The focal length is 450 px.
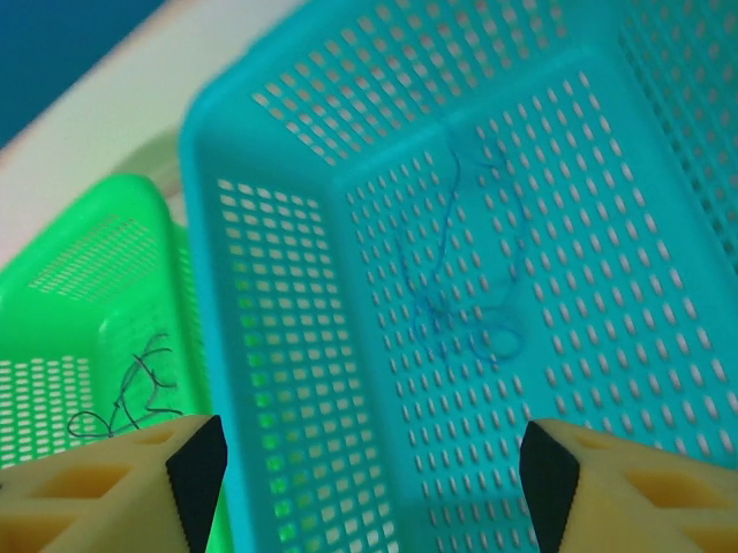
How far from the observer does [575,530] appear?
7.2 centimetres

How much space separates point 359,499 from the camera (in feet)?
0.825

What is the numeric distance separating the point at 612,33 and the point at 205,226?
238mm

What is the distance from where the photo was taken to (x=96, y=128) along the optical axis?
33.7 centimetres

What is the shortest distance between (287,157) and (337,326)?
11.3 centimetres

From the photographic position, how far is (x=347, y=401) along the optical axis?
0.892 ft

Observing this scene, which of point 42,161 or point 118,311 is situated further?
point 118,311

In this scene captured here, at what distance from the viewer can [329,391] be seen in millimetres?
265

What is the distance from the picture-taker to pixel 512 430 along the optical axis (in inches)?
9.71

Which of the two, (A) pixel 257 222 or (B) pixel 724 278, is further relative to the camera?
(A) pixel 257 222

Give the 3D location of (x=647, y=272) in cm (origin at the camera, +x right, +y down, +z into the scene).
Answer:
(14.0, -0.2, 22.4)

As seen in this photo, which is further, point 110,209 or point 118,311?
point 118,311

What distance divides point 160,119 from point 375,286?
8.22 inches

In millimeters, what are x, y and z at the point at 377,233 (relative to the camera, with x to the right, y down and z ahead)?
(7, -29, 305)

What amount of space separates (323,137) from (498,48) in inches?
4.57

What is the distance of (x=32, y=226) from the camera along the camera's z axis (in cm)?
44.8

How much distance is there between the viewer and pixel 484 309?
0.263 metres

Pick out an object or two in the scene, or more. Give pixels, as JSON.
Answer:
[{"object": "blue cable", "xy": [439, 311]}]
